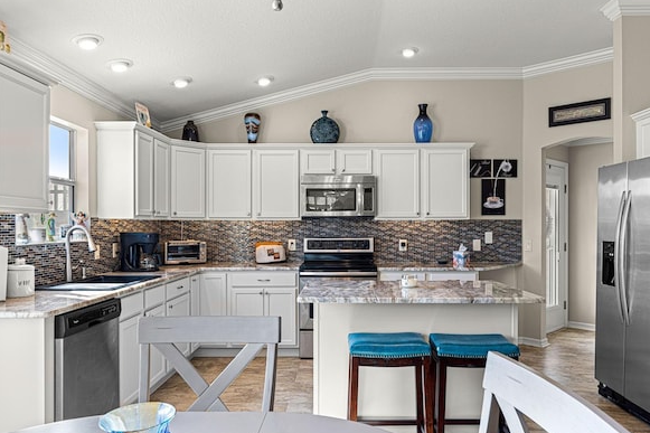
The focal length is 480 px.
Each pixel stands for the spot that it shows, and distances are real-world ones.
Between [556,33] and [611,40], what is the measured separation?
61 cm

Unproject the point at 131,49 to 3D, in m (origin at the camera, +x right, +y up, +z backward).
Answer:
(-1.42, 1.23, -3.60)

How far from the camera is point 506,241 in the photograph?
5.29m

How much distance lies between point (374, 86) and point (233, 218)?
2.15 meters

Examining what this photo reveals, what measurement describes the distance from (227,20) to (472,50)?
99.0 inches

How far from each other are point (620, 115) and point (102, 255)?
14.6 ft

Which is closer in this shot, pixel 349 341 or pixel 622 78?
pixel 349 341

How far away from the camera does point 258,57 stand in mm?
4284

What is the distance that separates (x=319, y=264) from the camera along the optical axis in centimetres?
505

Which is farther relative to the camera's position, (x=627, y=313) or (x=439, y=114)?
(x=439, y=114)

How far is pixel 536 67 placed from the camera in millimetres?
5131

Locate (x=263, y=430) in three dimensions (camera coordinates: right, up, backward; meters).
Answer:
(-0.16, -0.55, -1.22)

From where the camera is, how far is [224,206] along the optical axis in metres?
5.22

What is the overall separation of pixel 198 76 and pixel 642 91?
12.2 feet

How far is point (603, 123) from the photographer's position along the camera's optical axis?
184 inches

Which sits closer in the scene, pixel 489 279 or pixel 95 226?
pixel 95 226

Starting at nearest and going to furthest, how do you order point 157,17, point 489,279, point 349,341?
point 349,341
point 157,17
point 489,279

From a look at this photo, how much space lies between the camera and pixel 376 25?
13.4ft

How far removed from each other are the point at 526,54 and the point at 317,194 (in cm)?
254

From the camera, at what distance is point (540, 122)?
516cm

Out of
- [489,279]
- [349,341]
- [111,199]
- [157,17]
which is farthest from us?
[489,279]

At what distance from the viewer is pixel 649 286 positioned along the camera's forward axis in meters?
3.04

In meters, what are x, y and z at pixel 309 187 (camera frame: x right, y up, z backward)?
(-0.16, 0.31, -5.10)
